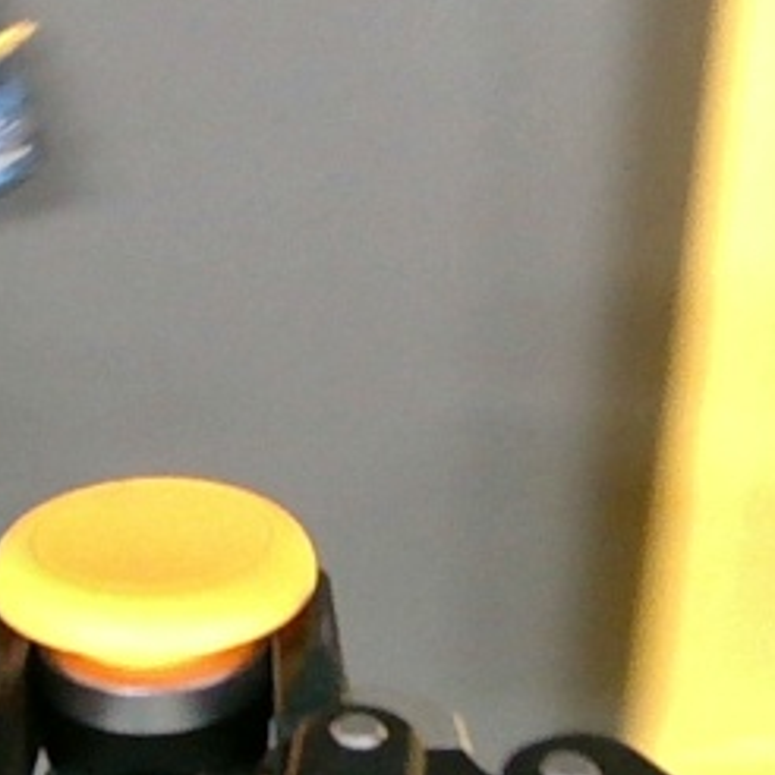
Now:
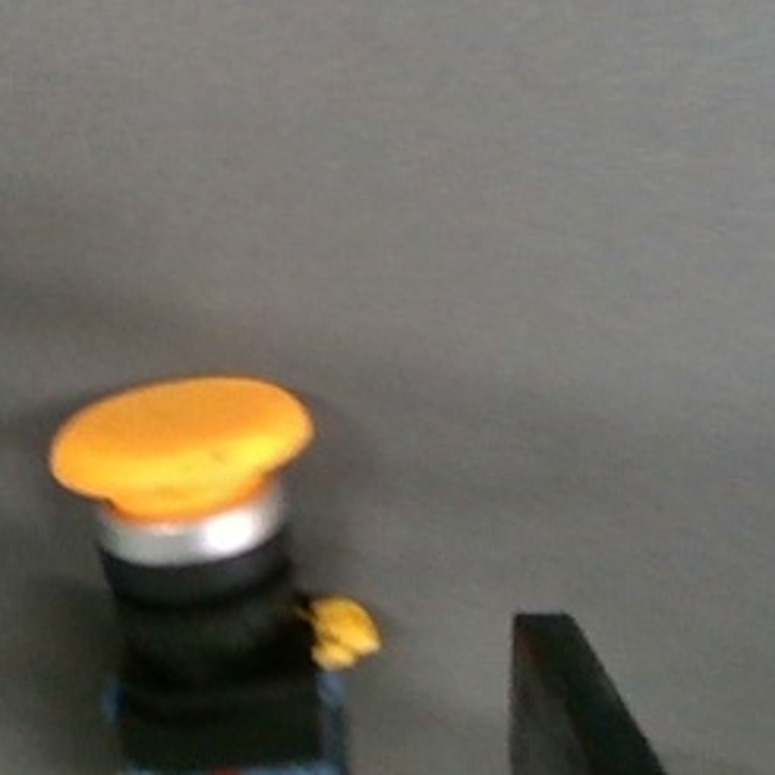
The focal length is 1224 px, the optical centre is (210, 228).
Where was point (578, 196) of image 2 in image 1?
out of view
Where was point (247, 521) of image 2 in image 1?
out of view
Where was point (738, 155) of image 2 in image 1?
out of view
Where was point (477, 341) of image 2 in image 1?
out of view
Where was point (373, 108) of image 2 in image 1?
out of view
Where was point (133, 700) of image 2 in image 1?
out of view
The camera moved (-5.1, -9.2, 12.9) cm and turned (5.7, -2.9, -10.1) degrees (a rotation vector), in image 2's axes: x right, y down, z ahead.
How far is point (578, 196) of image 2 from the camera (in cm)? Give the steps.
In image 1: out of view, so can't triangulate
Estimated depth ≈ 19.9 cm
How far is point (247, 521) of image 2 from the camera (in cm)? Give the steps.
In image 1: out of view, so can't triangulate
Estimated depth ≈ 18.2 cm
